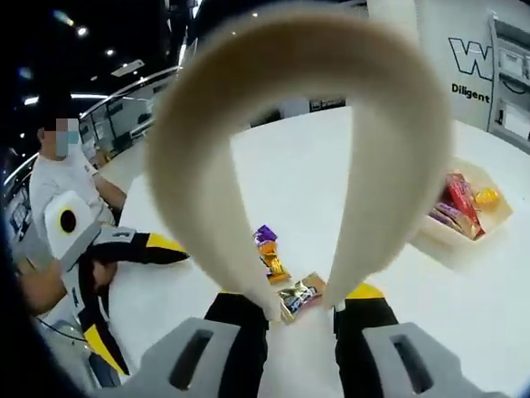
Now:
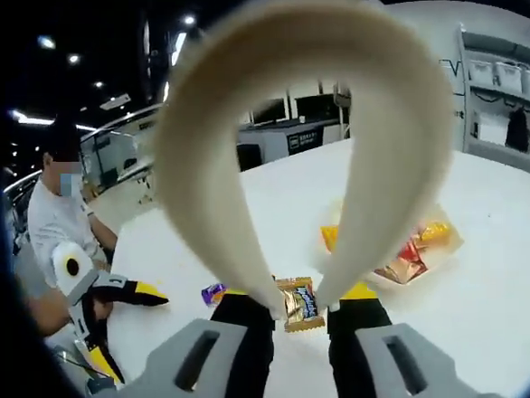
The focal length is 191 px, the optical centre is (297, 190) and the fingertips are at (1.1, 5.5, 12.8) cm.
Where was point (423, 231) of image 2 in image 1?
[477, 194]
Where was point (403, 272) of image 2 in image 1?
[468, 230]
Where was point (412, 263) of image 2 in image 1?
[474, 223]
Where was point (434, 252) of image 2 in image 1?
[486, 218]
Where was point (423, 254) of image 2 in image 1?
[479, 217]
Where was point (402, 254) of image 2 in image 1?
[464, 211]
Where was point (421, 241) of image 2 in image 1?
[475, 203]
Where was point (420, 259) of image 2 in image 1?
[478, 220]
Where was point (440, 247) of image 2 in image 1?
[489, 214]
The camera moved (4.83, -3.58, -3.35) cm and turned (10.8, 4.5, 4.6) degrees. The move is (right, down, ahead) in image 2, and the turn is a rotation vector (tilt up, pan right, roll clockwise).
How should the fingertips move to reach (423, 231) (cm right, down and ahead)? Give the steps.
Same point in image 1: (477, 194)
Lens distortion: too large to triangulate
Depth ≈ 21.4 cm
Right of the camera ≈ 17.1 cm
Down from the camera ≈ 5.5 cm
Offset = (right, down, depth) - fingertips = (17.1, 5.5, 21.4) - (1.1, 5.5, 12.8) = (16.0, 0.0, 8.6) cm
If I closed now, would that point be between the fingertips? no
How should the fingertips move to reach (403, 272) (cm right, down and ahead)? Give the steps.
Same point in image 1: (468, 230)
Lens distortion: too large to triangulate
Depth ≈ 16.1 cm
Right of the camera ≈ 10.9 cm
Down from the camera ≈ 8.4 cm
Offset = (right, down, depth) - fingertips = (10.9, 8.4, 16.1) - (1.1, 5.5, 12.8) = (9.8, 2.9, 3.3) cm
If I closed now, would that point be between the fingertips? no
